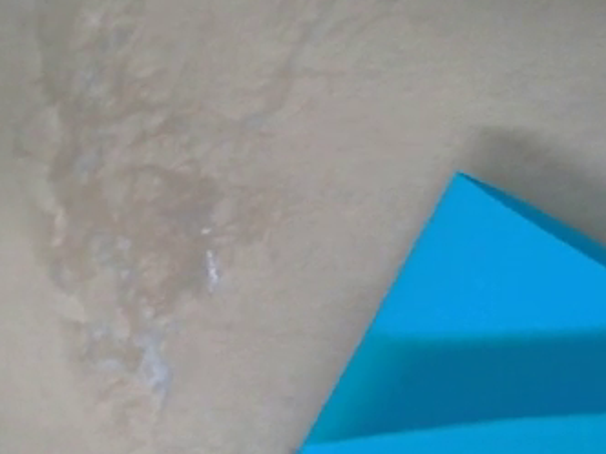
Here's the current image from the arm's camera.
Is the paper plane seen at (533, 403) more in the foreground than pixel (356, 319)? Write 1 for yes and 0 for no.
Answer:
1
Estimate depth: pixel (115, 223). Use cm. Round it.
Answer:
approx. 24 centimetres
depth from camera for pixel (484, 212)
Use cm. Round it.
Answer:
approx. 16 centimetres
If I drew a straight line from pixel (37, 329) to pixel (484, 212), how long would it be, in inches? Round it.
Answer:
approx. 7 inches
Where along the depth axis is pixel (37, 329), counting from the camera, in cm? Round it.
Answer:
approx. 27 centimetres
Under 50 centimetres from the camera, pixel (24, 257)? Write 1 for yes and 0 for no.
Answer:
1
